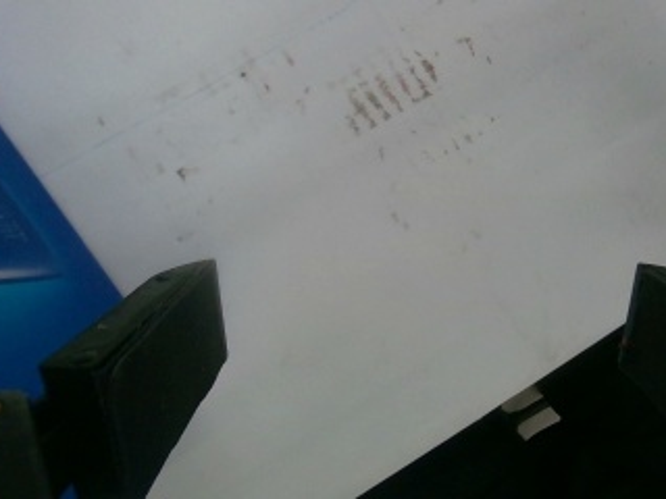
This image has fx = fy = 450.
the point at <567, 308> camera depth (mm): 326
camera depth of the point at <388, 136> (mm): 308
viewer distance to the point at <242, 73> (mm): 301
